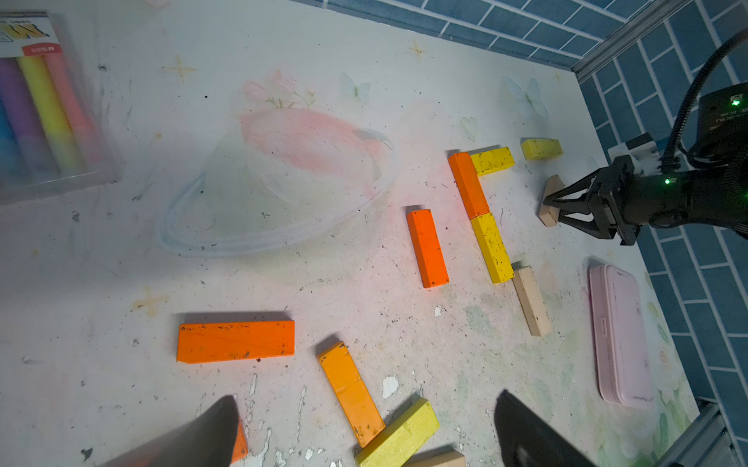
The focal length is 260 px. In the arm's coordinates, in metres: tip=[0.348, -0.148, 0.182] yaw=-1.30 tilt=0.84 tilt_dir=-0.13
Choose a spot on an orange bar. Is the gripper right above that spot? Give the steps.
Orange bar: at (336, 360)
Spot straight below the gripper: (293, 355)
Error right in the picture ≈ 0.038 m
Error up in the picture ≈ -0.004 m
Picture right, in the arm's axes = (cos(yaw), sin(yaw)) = (cos(-1.30), sin(-1.30)) = (0.267, -0.964)
Picture up, in the arm's axes = (-sin(yaw), cos(yaw)) = (0.964, 0.267)
Move = error right * picture right + error up * picture up = 0.038 * (0.267, -0.964) + (-0.004) * (0.964, 0.267) = (0.006, -0.038) m
Goal = tip + move = (0.348, -0.148) + (0.006, -0.038) = (0.354, -0.186) m
Length of the move = sqrt(0.006^2 + (-0.038)^2) = 0.038 m
Lined up (within 0.02 m)? 0.038 >= 0.02, so no
